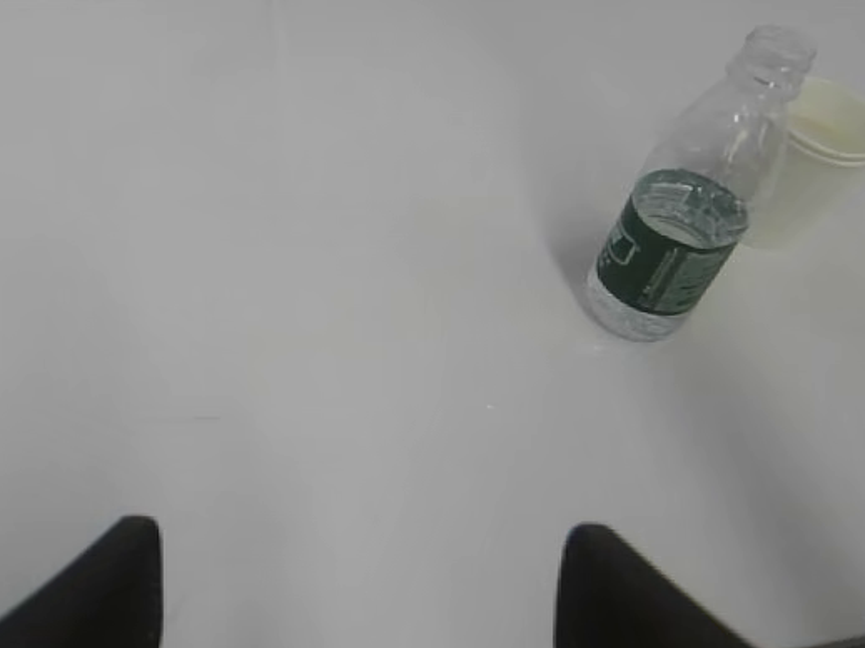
> In this picture, the bottle at (675, 236) is left of the gripper or right?
right
> Would a 45 cm advance of the TCP along its approach vector fall short of the bottle at (675, 236)? True or false?
false
